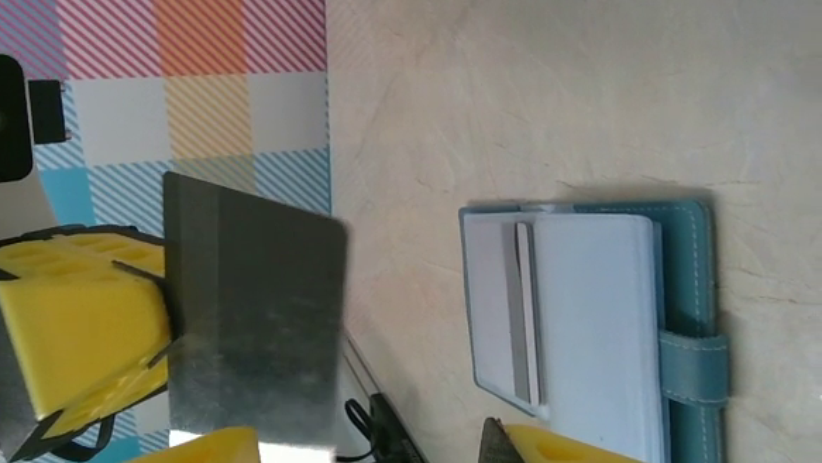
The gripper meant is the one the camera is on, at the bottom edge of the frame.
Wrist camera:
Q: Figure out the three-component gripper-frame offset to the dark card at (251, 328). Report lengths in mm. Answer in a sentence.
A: For the tool tip to get to the dark card at (251, 328), move it 25 millimeters to the left, 5 millimeters up and 29 millimeters forward.
